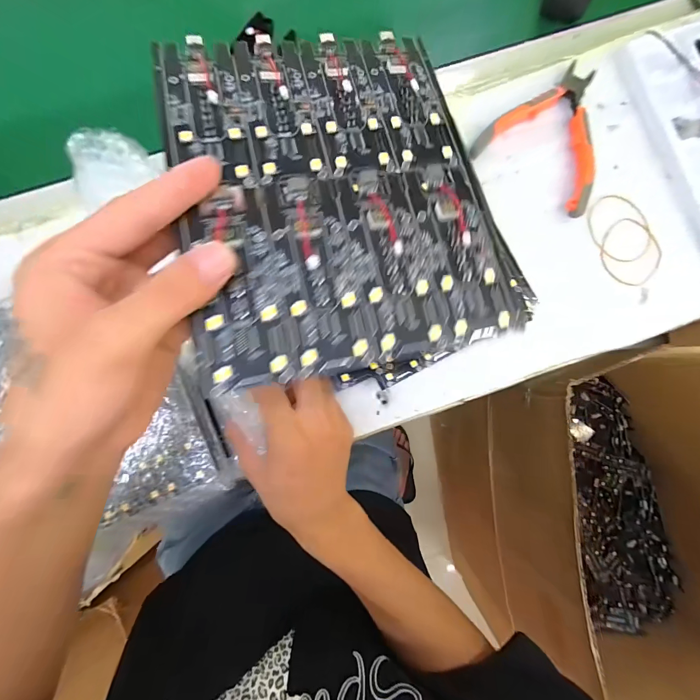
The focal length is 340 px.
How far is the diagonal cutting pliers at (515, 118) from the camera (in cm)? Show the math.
Opposite edges: (575, 60), (575, 218)
Physical span across the view ≈ 15.5 cm
Span in pixels = 218 − 60 = 158 px
Depth = focal length × physical span ÷ span in pixels = 340 × 15.5 ÷ 158 = 33.4 cm
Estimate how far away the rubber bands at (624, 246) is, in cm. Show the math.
Opposite edges: (603, 196), (644, 287)
Physical span across the view ≈ 9.7 cm
Span in pixels = √((644 − 603)² + (287 − 196)²) = 100 px
Depth = focal length × physical span ÷ span in pixels = 340 × 9.7 ÷ 100 = 33.0 cm
